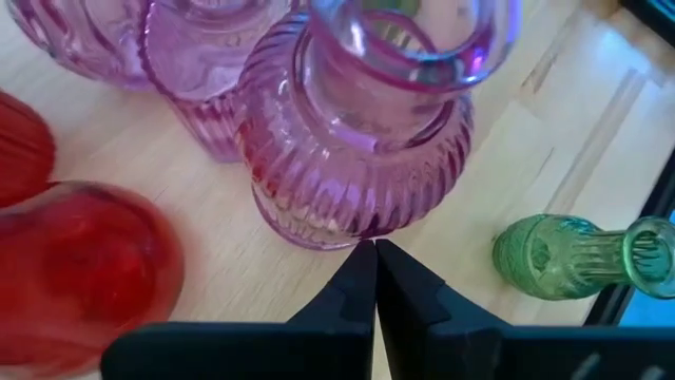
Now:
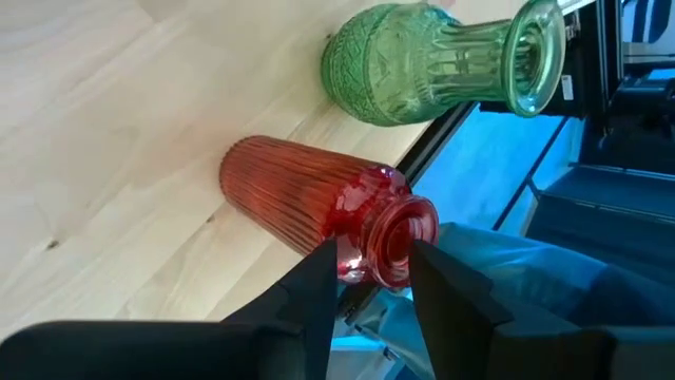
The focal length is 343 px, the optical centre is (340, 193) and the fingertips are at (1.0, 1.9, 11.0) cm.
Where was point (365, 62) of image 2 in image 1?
[525, 257]
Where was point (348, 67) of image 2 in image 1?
[513, 259]
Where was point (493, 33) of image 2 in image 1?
[613, 238]
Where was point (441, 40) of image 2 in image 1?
[579, 242]
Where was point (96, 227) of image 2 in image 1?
out of view
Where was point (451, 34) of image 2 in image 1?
[586, 238]
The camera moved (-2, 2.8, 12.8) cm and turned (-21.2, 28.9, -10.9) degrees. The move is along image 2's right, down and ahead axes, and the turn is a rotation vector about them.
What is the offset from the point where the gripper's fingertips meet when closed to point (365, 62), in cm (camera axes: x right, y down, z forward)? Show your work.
In image 1: (525, 257)
Lens distortion: small
Corrected for the turn = (525, 257) rotated by (21.2, -28.9, 10.9) degrees = (334, 141)
Shift in y = 141 - 62 = 79 px
Pixels from centre = 141 - 193 = -52 px
Depth = (focal length * move down - pixels from centre * move ahead) / shift = (343 * 2.8 - (-52) * 12.8) / 79 = (960.4 - (-665.6)) / 79 = 1626 / 79 = 20.6 cm
Right of the camera = (x - centre x) * depth / focal length = (365 - 340) * 20.6 / 343 = 1.5 cm
Down from the camera = (y - centre y) * depth / focal length = (62 - 193) * 20.6 / 343 = -7.9 cm
From the fingertips = (right, down, depth) - fingertips = (1.5, -7.9, 20.6) - (1.0, 1.9, 11.0) = (0.5, -9.8, 9.6) cm
Between the fingers? no
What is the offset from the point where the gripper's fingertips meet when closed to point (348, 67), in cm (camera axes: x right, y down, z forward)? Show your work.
In image 1: (513, 259)
Lens distortion: small
Corrected for the turn = (513, 259) rotated by (21.2, -28.9, 10.9) degrees = (324, 141)
Shift in y = 141 - 67 = 74 px
Pixels from centre = 141 - 193 = -52 px
Depth = (focal length * move down - pixels from centre * move ahead) / shift = (343 * 2.8 - (-52) * 12.8) / 74 = (960.4 - (-665.6)) / 74 = 1626 / 74 = 22.0 cm
Right of the camera = (x - centre x) * depth / focal length = (348 - 340) * 22.0 / 343 = 0.5 cm
Down from the camera = (y - centre y) * depth / focal length = (67 - 193) * 22.0 / 343 = -8.1 cm
From the fingertips = (right, down, depth) - fingertips = (0.5, -8.1, 22.0) - (1.0, 1.9, 11.0) = (-0.5, -10.0, 11.0) cm
Between the fingers? no
